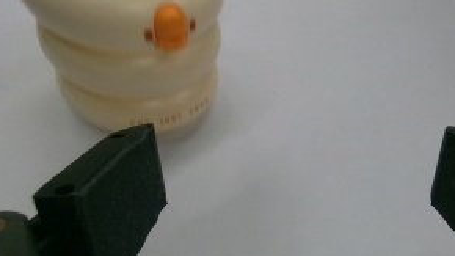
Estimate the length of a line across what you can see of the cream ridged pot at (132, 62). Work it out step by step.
Real span ≈ 8.7 cm
Edge pixels: (49, 60), (215, 60)
Span in pixels = 215 - 49 = 166 px
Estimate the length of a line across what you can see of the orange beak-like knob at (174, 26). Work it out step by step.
Real span ≈ 1.6 cm
Edge pixels: (154, 26), (189, 26)
Span in pixels = 189 - 154 = 35 px
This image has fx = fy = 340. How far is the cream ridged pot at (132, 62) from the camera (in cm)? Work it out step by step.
Depth = focal length × real span / span in pixels = 340 × 8.7 / 166 = 17.8 cm
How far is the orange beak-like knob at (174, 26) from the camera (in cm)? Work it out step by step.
Depth = focal length × real span / span in pixels = 340 × 1.6 / 35 = 15.5 cm
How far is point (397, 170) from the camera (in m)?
0.258
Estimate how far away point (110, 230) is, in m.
0.074
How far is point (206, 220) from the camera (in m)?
0.205
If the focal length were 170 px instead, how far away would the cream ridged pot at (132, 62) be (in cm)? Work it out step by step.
Depth = focal length × real span / span in pixels = 170 × 8.7 / 166 = 8.9 cm
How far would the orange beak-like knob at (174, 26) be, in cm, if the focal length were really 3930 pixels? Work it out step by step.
Depth = focal length × real span / span in pixels = 3930 × 1.6 / 35 = 179.7 cm
